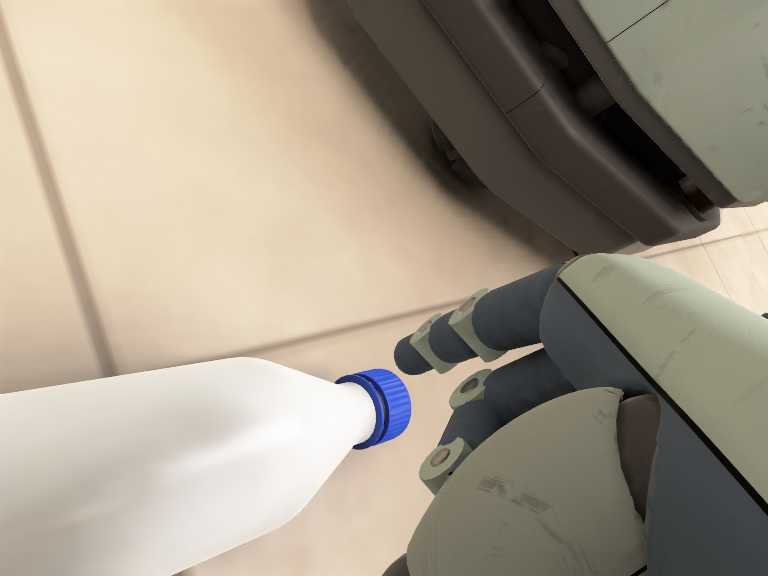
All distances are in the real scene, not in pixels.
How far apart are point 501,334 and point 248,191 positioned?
0.209 m

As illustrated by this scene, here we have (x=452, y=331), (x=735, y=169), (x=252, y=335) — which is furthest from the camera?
(x=735, y=169)

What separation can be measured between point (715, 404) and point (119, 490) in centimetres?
14.2

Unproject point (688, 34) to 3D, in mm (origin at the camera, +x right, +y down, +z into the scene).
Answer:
(158, -131, 329)

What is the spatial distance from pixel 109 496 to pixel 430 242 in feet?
0.951

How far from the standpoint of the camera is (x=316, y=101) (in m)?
0.391

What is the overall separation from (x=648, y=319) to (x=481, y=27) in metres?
0.314

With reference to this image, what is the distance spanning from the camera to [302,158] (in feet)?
1.178

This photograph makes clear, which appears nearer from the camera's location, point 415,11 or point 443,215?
point 415,11

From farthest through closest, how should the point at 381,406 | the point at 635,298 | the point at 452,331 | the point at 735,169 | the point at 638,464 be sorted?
the point at 735,169
the point at 381,406
the point at 452,331
the point at 635,298
the point at 638,464

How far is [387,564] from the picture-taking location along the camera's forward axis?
28.6 centimetres

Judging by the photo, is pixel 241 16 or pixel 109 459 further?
pixel 241 16

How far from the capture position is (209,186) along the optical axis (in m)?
0.302

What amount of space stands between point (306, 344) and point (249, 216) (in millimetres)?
69

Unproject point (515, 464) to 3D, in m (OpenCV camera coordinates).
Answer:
(0.016, 0.022, 0.079)

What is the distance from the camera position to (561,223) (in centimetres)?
46.2

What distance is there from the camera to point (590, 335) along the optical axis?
0.315ft

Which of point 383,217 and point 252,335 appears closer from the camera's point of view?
point 252,335

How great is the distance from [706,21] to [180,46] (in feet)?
0.880

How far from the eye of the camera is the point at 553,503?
7.5 cm

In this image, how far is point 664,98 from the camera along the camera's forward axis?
0.356 m

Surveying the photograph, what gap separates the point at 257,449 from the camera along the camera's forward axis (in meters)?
0.193

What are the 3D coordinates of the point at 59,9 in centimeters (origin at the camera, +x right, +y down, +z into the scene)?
(-14.4, -12.3, 28.2)
